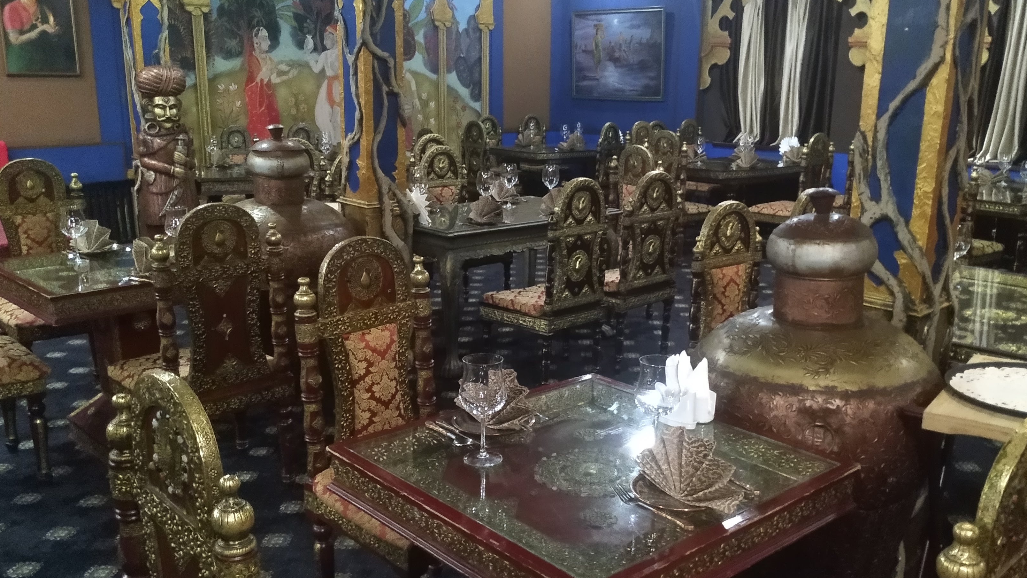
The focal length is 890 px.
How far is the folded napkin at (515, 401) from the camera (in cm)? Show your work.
Endpoints: (511, 368), (511, 431)
Actual size ≈ 13.8 cm
Size in pixels = 431 - 368 = 63 px
Depth = focal length · actual size / size in pixels = 890 · 13.8 / 63 = 195.0 cm
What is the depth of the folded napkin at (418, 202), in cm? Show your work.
Endpoints: (419, 183), (426, 226)
Actual size ≈ 22.4 cm
Size in pixels = √((426 - 419)² + (226 - 183)²) = 44 px
Depth = focal length · actual size / size in pixels = 890 · 22.4 / 44 = 453.1 cm
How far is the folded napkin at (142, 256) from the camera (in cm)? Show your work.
Endpoints: (143, 236), (140, 276)
Actual size ≈ 15.8 cm
Size in pixels = √((143 - 140)² + (276 - 236)²) = 40 px
Depth = focal length · actual size / size in pixels = 890 · 15.8 / 40 = 351.6 cm
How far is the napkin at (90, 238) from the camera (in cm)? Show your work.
Endpoints: (72, 241), (113, 241)
Actual size ≈ 16.4 cm
Size in pixels = 113 - 72 = 41 px
Depth = focal length · actual size / size in pixels = 890 · 16.4 / 41 = 356.0 cm
